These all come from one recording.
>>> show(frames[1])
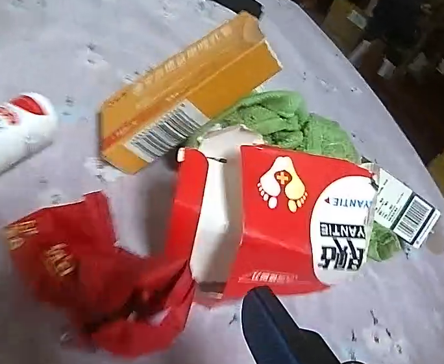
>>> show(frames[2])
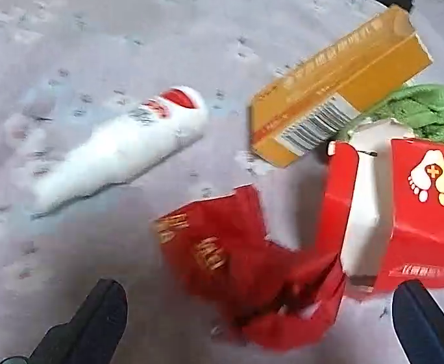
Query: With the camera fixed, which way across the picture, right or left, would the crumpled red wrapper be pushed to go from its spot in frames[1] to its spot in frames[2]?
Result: right
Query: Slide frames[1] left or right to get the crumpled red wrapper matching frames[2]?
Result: right
